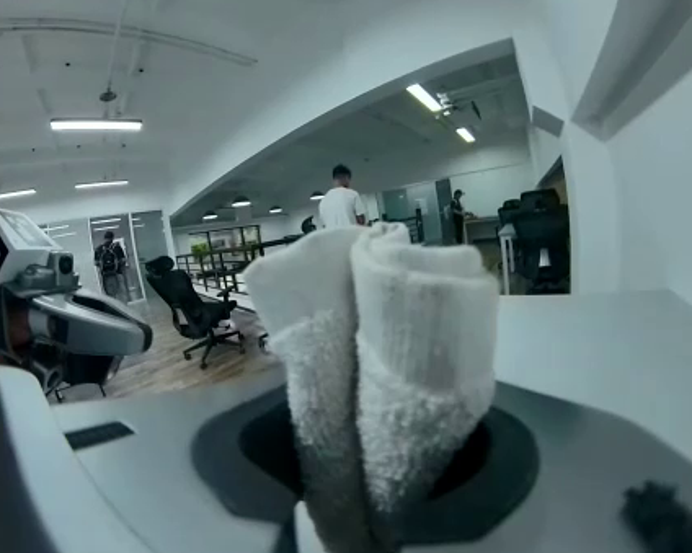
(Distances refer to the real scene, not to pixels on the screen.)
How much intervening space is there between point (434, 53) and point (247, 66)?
2628mm

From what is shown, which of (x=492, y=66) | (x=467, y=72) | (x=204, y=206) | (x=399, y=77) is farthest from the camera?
(x=204, y=206)

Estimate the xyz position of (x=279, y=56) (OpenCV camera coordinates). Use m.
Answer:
(-0.838, -2.493, 2.148)

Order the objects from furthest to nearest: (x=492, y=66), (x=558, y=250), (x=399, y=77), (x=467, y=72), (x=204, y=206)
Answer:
(x=204, y=206)
(x=467, y=72)
(x=492, y=66)
(x=558, y=250)
(x=399, y=77)

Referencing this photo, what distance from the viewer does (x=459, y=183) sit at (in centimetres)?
534.5

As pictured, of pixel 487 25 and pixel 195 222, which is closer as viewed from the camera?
pixel 487 25

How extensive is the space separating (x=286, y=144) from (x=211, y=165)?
6.395 feet

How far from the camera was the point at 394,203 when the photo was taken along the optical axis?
551.9cm

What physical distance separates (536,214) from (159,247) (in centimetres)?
753.1

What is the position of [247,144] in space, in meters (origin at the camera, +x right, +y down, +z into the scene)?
(-1.351, -1.708, 2.888)

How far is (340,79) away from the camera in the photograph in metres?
1.765

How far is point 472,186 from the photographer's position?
17.078 ft

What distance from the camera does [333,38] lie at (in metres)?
1.677

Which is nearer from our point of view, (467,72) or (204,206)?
(467,72)

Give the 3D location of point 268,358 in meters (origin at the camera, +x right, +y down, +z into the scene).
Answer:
(-0.731, 0.774, 2.285)

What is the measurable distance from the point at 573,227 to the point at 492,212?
15.430 feet

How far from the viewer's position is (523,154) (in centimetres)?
430.1

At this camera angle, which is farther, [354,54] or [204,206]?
[204,206]

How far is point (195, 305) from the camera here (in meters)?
2.098

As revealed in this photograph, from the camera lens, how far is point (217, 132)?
133.44 inches

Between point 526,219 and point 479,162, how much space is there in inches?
167.93

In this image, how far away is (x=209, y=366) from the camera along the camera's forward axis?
7.257ft

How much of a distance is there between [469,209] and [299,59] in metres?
4.978
